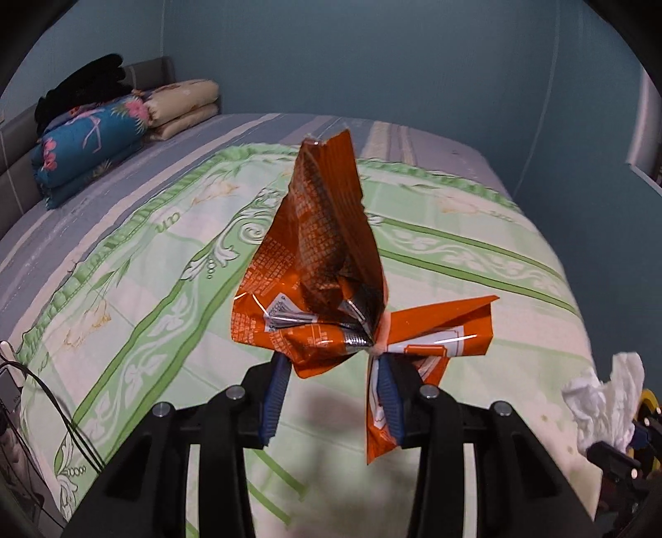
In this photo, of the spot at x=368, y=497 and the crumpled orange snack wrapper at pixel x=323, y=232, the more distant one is the spot at x=368, y=497.
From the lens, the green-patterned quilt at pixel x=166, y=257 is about 347 millimetres away.
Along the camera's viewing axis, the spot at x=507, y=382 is 231 millimetres out.
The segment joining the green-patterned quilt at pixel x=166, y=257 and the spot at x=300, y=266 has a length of 356 millimetres.
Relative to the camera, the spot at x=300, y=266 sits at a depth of 98 millimetres.
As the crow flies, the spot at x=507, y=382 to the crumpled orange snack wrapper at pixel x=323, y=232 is 291 millimetres.
